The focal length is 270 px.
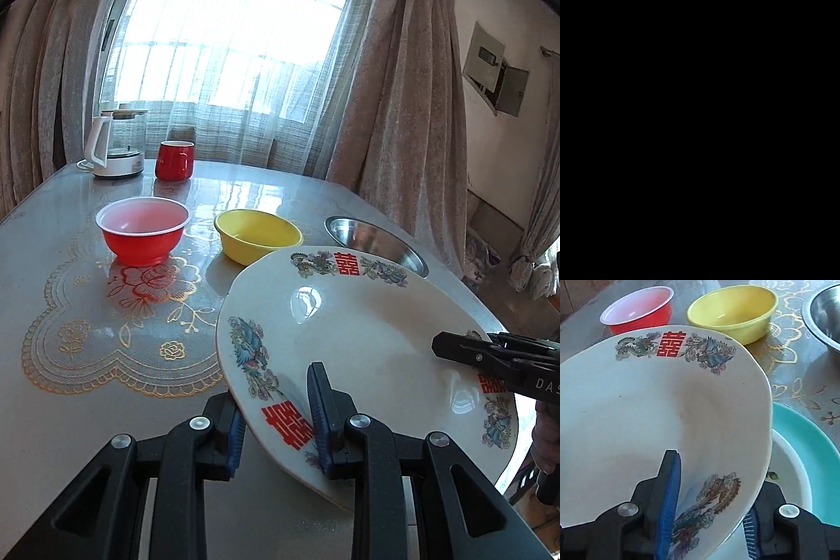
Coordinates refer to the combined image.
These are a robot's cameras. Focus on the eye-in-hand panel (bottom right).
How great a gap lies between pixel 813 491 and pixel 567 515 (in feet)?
0.548

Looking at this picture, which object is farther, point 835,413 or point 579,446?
point 835,413

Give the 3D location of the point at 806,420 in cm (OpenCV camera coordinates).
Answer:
(8.6, 0.2, 20.7)

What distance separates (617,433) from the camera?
0.176 meters

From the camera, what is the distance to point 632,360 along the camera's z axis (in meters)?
0.194

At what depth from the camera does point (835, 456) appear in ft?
0.590

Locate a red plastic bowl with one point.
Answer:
[639,310]

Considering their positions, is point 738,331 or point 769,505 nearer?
point 769,505

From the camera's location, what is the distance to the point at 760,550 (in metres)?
0.072

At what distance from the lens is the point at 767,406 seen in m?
0.113

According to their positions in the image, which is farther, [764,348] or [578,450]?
[764,348]

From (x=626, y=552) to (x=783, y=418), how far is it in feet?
0.594

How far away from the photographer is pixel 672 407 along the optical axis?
0.558 ft

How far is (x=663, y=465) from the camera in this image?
0.356 ft

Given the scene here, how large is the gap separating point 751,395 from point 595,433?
0.115 meters

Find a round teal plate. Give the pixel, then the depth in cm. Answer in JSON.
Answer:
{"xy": [827, 474], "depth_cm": 17.7}

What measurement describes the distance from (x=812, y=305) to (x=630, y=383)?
20.4 cm

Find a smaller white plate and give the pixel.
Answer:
[783,474]

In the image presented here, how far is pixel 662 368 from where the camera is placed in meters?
0.181

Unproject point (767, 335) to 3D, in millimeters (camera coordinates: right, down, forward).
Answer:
(86, -105, 320)
